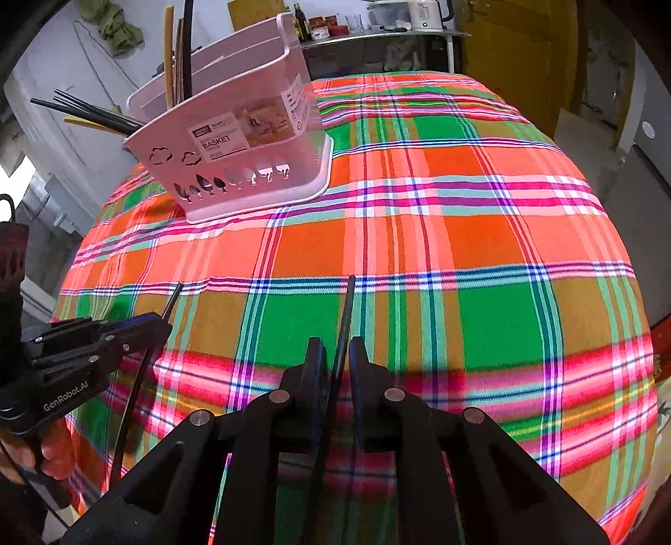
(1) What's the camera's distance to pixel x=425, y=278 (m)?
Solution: Looks like 0.133 meters.
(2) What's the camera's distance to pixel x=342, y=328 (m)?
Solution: Looks like 0.133 meters.
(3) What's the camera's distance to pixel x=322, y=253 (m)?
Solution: Looks like 0.159 meters.
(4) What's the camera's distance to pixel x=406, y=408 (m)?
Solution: Looks like 0.071 meters.
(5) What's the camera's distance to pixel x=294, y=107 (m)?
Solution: Looks like 0.134 meters.
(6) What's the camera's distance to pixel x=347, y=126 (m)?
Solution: Looks like 0.228 meters.
